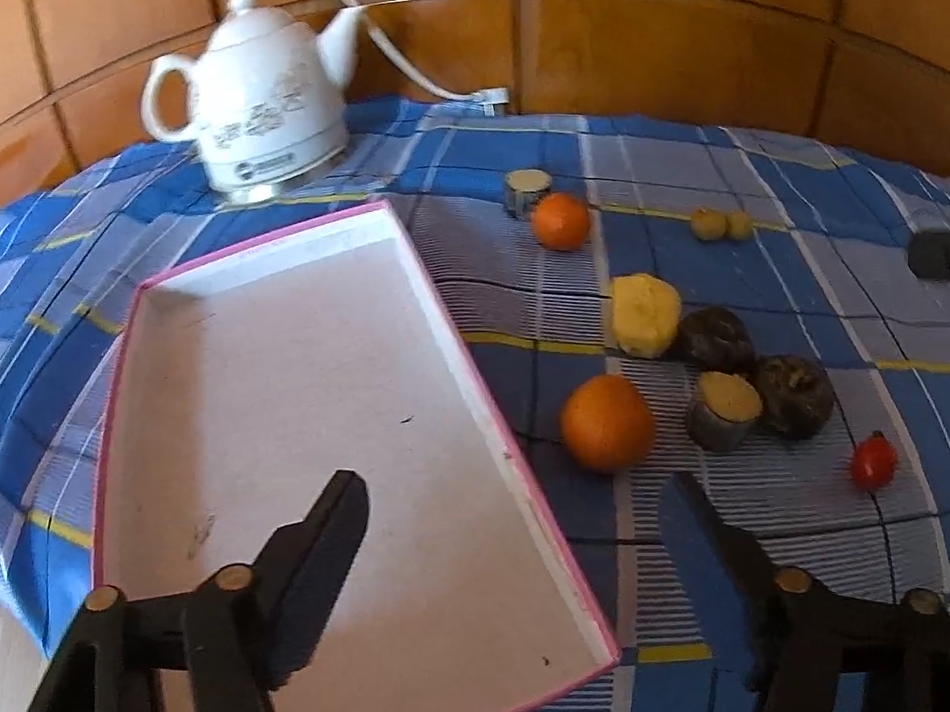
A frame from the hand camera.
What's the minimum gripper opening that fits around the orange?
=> 3.7 centimeters.
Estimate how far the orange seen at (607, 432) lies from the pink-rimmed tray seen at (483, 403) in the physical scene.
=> 5.1 centimeters.
